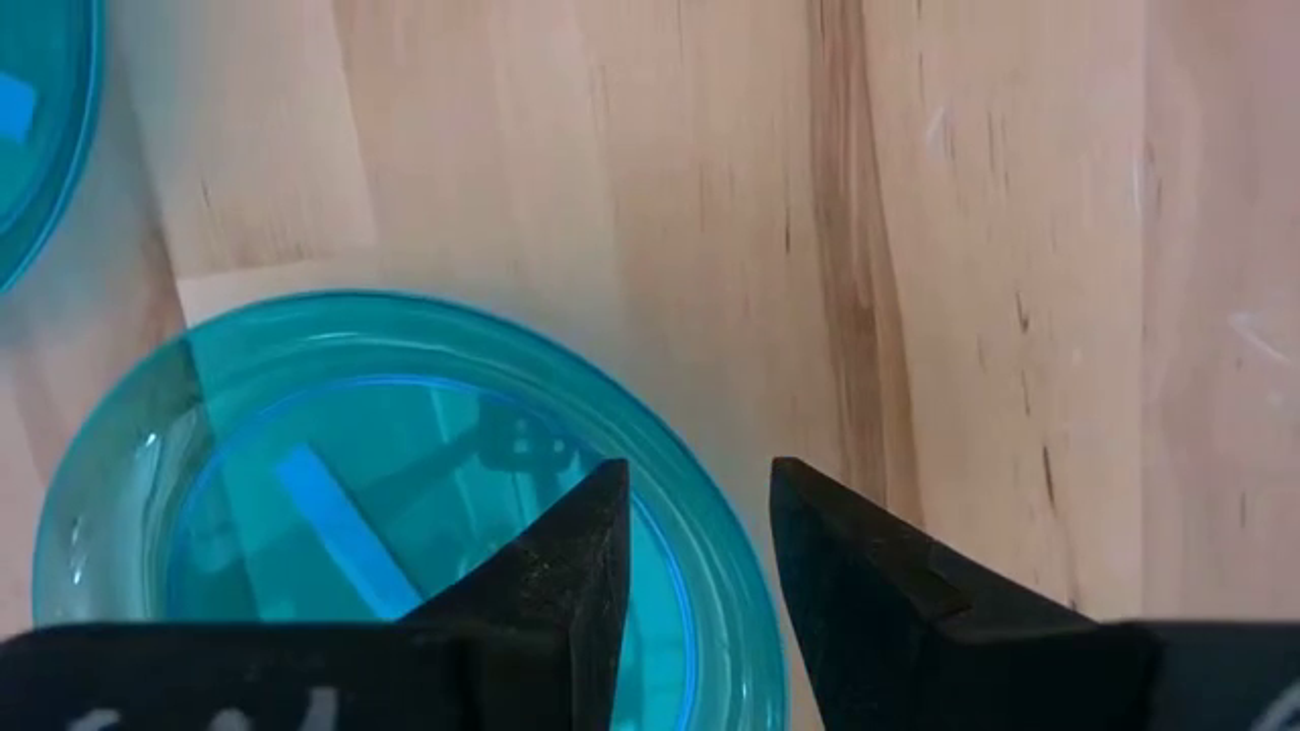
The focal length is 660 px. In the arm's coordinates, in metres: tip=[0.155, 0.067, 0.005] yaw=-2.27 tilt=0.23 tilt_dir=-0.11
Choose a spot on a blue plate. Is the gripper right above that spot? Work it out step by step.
Blue plate: at (336, 443)
Spot straight below the gripper: (712, 442)
Offset right in the image ≈ -0.079 m
Offset up in the image ≈ -0.002 m
Image right, in the arm's axes = (cos(yaw), sin(yaw)) = (cos(-2.27), sin(-2.27)) = (-0.644, -0.765)
Image up, in the arm's axes = (-sin(yaw), cos(yaw)) = (0.765, -0.644)
Move = offset right * image right + offset up * image up = -0.079 * (-0.644, -0.765) + (-0.002) * (0.765, -0.644) = (0.049, 0.062) m
New position = tip + move = (0.155, 0.067) + (0.049, 0.062) = (0.204, 0.129) m
Length of the move = sqrt(0.049^2 + 0.062^2) = 0.079 m
Lined up (within 0.02 m)? 0.079 >= 0.02, so no
